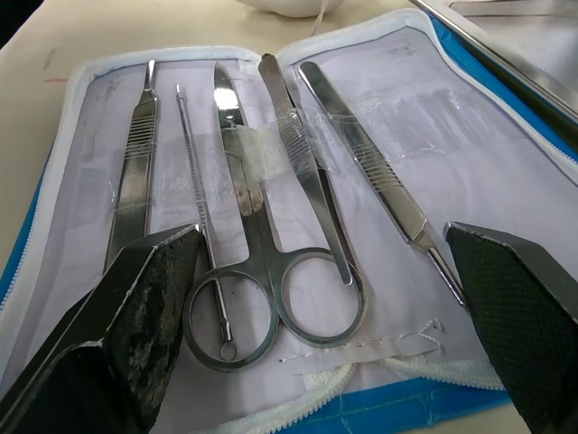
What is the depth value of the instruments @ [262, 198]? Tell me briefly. 11.5cm or so.
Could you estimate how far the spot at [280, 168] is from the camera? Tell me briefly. 12.3cm from the camera.
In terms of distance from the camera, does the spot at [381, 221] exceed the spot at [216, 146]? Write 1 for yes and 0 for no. 0
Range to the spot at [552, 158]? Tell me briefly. Roughly 11.9cm from the viewpoint.
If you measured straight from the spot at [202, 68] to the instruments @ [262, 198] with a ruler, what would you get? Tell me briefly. ~9.4cm
